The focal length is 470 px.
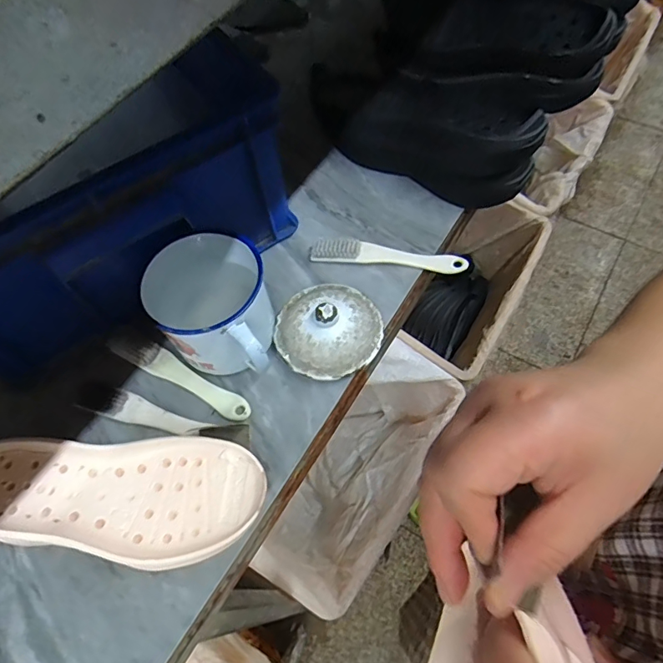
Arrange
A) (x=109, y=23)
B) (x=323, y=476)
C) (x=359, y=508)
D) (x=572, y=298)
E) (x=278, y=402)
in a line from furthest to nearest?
(x=572, y=298), (x=323, y=476), (x=359, y=508), (x=278, y=402), (x=109, y=23)

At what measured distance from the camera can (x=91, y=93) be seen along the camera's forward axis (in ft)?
0.33

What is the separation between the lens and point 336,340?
1.406 feet

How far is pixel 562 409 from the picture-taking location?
0.539 feet

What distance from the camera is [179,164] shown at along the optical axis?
38.2 cm

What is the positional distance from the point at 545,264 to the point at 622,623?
1590 millimetres

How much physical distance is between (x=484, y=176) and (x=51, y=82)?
18.17 inches

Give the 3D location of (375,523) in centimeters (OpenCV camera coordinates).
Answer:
(7.7, 33.9, 82.8)

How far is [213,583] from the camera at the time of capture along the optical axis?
14.68 inches

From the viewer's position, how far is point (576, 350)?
1.44 m

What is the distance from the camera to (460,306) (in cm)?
121.5

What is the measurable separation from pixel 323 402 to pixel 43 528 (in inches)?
9.66

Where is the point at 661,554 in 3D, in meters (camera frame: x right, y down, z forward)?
(0.138, 0.093, 0.197)

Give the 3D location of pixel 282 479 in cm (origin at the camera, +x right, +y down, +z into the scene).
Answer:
(-4.2, 12.7, 40.3)

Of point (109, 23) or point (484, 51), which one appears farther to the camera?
point (484, 51)

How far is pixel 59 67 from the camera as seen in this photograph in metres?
0.09

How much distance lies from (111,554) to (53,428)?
0.14 m

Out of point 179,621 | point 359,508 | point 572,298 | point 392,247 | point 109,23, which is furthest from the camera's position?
point 572,298

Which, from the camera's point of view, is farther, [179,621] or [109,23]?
[179,621]

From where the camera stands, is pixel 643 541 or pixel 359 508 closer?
pixel 643 541

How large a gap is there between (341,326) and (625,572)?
275 mm

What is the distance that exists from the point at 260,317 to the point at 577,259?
155.1cm

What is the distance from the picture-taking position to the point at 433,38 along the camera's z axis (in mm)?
614
